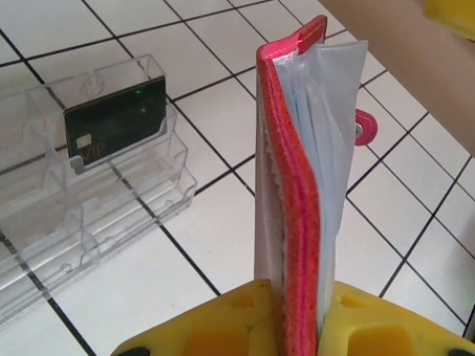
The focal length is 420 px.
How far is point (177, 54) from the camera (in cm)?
49.0
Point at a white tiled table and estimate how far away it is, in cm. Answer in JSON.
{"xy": [46, 14], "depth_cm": 43.2}
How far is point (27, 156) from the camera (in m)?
0.340
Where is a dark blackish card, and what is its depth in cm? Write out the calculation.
Pixel: (115, 121)
Opposite edges: (67, 140), (166, 106)
Size in the image = √((166 − 67)² + (140 − 106)²) = 105 px
Real size ≈ 8.0 cm
Distance from the camera = focal length × real size / size in the image = 420 × 8.0 / 105 = 32.0 cm
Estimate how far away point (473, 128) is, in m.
0.729
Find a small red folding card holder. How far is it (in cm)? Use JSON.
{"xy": [294, 182], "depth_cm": 6.2}
